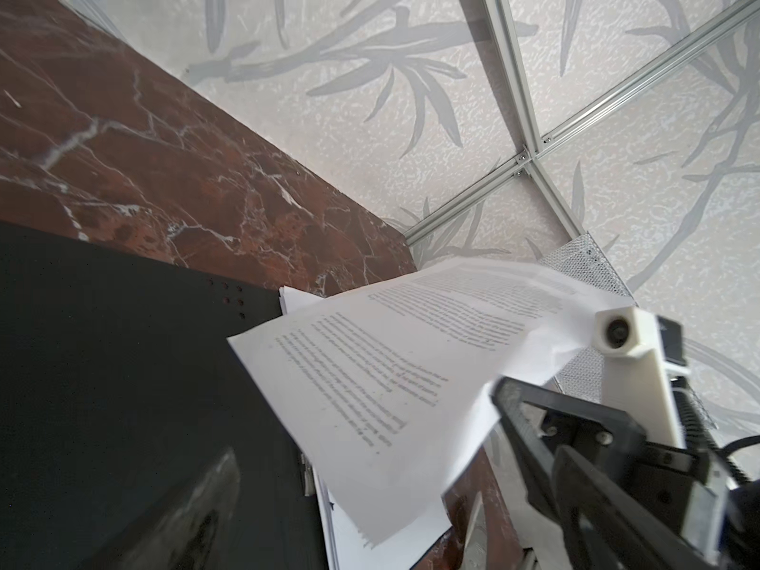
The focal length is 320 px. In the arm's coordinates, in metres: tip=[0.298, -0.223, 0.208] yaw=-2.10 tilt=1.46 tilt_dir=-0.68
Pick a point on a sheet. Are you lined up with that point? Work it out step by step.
Sheet: pixel (375, 371)
Where the gripper would land if it went straight down: below the image
Gap right in the image ≈ 0.044 m
Gap up in the image ≈ 0.081 m
Image right, in the arm's axes = (cos(yaw), sin(yaw)) = (cos(-2.10), sin(-2.10)) = (-0.505, -0.863)
Image up, in the arm's axes = (-sin(yaw), cos(yaw)) = (0.863, -0.505)
Move = gap right × image right + gap up × image up = 0.044 × (-0.505, -0.863) + 0.081 × (0.863, -0.505) = (0.048, -0.079) m
Target = tip + move = (0.298, -0.223) + (0.048, -0.079) = (0.346, -0.302) m
Length of the move = √(0.048² + (-0.079)²) = 0.092 m
Lined up (within 0.02 m)? 0.092 ≥ 0.02, so no
